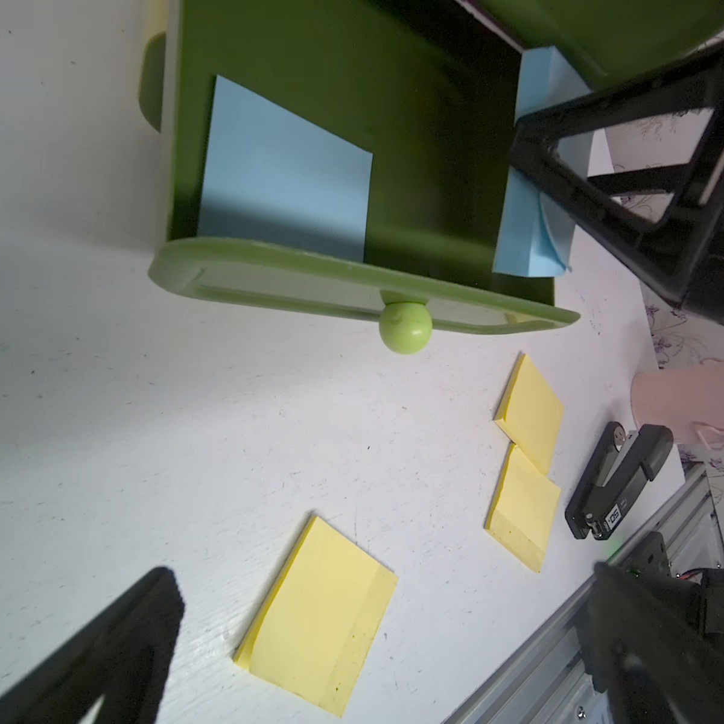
**Question:** Is 30 mm forward too short, in the sense that the gripper's fingertips would stop short of the yellow sticky note located at (310, 637)?
a: No
b: Yes
**Answer:** b

**Question:** Looking across the image horizontally, which side of the yellow sticky note located at (310, 637) are the gripper fingers on?
a: right
b: left
**Answer:** a

**Question:** In the image, should the yellow sticky note located at (310, 637) move up or down to reach the light blue sticky note located at (286, 174)?
a: down
b: up
**Answer:** b

**Question:** Would moving right or moving left take the gripper toward the light blue sticky note located at (286, 174)?
a: right
b: left
**Answer:** b

